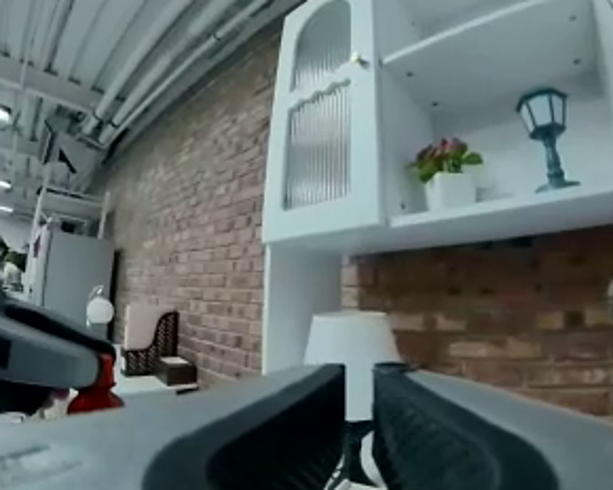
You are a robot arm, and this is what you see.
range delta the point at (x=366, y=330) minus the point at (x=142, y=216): -1.70 m.
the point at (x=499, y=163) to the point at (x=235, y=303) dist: 1.07 m.
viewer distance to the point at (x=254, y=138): 1.37 m.
